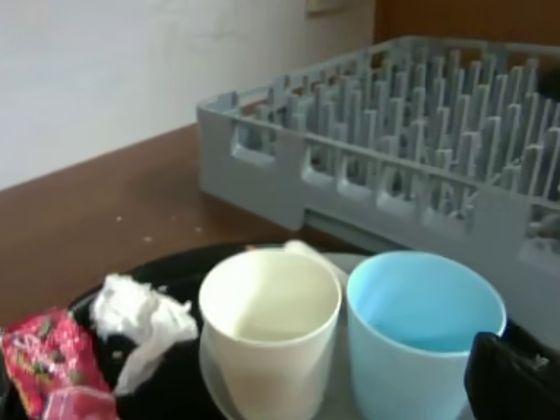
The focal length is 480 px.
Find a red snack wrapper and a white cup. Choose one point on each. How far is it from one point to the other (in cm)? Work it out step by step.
Red snack wrapper: at (67, 398), depth ≈ 29.7 cm
White cup: at (269, 291), depth ≈ 29.0 cm
Difference in the image plane ≈ 14.4 cm
Depth difference = 29.7 - 29.0 = 0.7 cm
Straight-line distance = √(difference in the image plane² + depth difference²) = √(14.4² + 0.7²) = 14.4 cm
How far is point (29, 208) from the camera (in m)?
0.562
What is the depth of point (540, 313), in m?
0.320
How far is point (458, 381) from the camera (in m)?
0.226
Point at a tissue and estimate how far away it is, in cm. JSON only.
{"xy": [136, 313], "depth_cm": 35.5}
